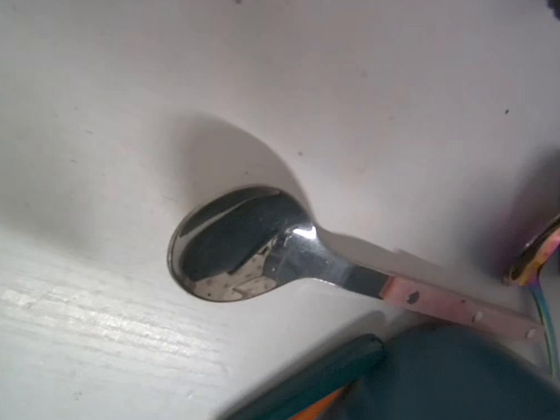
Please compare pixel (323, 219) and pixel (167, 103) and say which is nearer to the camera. Pixel (167, 103).
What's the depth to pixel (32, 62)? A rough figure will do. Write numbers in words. Nine centimetres.
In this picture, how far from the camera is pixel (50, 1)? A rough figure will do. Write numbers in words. Nine centimetres.
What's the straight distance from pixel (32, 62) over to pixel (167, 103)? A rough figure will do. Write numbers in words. Four centimetres.
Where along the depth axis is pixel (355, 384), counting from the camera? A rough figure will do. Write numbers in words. Eighteen centimetres.
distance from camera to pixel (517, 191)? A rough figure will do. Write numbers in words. Eighteen centimetres.
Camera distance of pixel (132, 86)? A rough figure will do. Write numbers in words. Ten centimetres.
